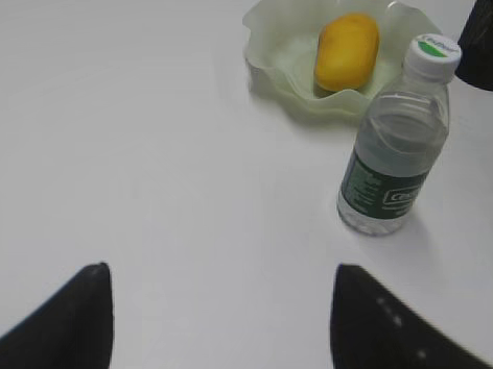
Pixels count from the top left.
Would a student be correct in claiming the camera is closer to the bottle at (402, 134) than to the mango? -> yes
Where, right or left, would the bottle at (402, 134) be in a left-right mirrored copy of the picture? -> left
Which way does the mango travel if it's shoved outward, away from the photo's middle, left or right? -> right
